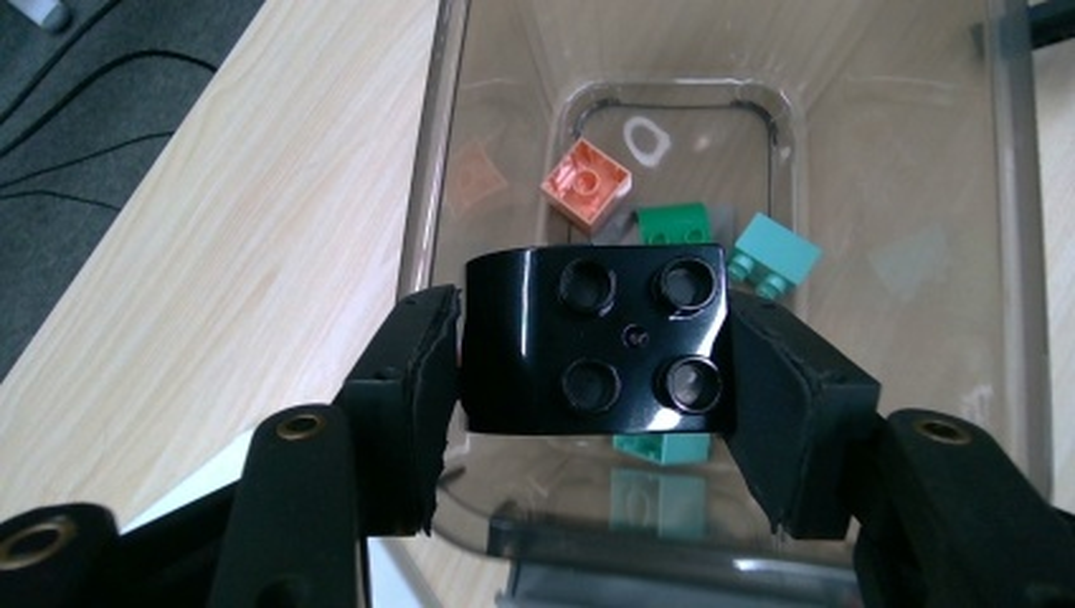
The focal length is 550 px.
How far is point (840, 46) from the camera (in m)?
0.238
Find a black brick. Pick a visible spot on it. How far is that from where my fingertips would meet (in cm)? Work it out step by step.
Where the fingertips would meet: at (584, 340), depth ≈ 11.4 cm
Black brick: at (594, 340), depth ≈ 9.5 cm
Ahead = object depth - fingertip depth = 9.5 - 11.4 = -1.9 cm
Right of the fingertips ≈ 0.0 cm
Down from the fingertips ≈ -0.1 cm
Total distance = √(ahead² + right² + down²) = √((-1.9)² + 0.0² + (-0.1)²) = 1.9 cm
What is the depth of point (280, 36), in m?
0.343
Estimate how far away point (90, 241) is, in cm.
108.8
